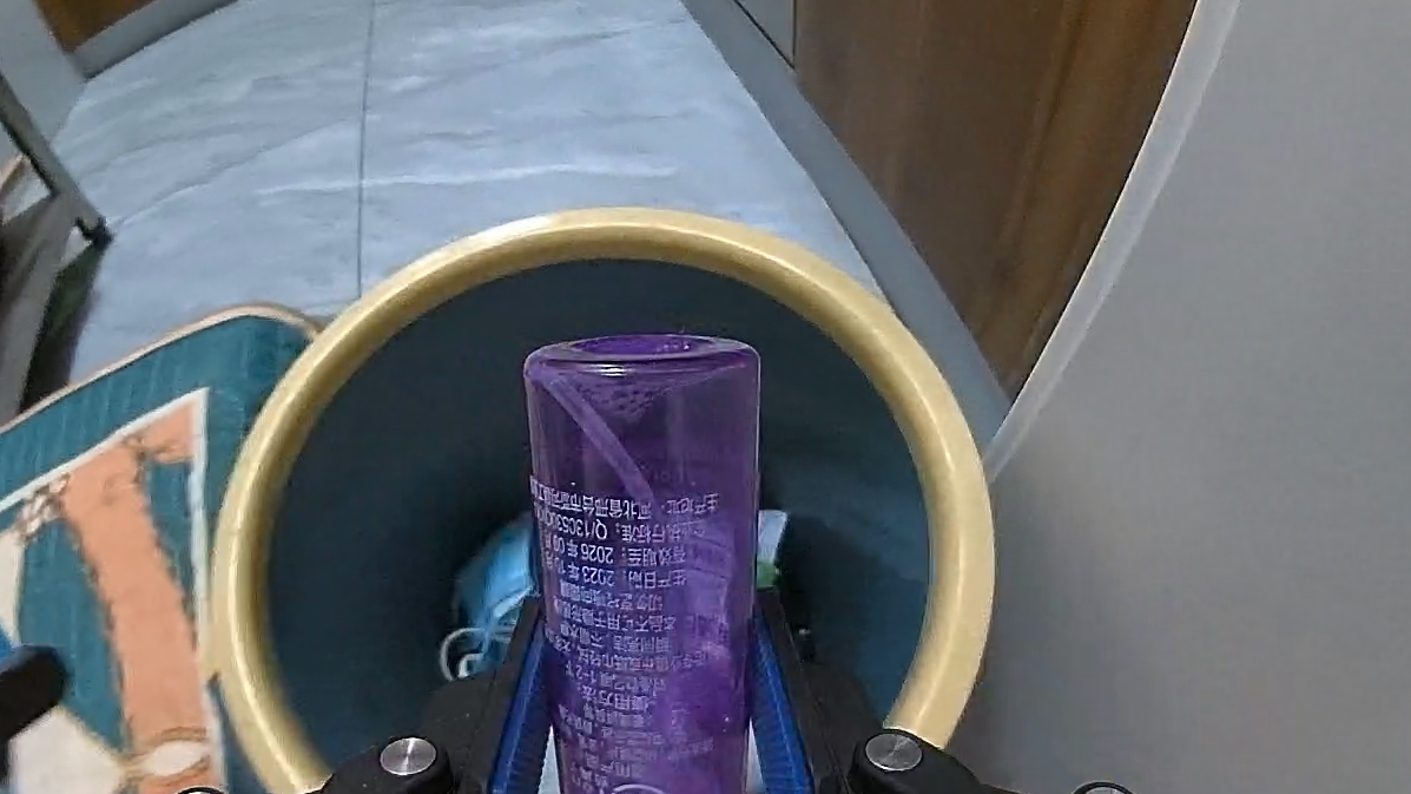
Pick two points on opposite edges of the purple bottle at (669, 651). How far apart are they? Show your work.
Physical span ≈ 2.8 cm
Edge pixels: (548, 651), (746, 651)
Span in pixels = 746 - 548 = 198 px
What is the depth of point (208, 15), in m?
1.159
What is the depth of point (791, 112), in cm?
63.4
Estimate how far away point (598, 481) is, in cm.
9.0
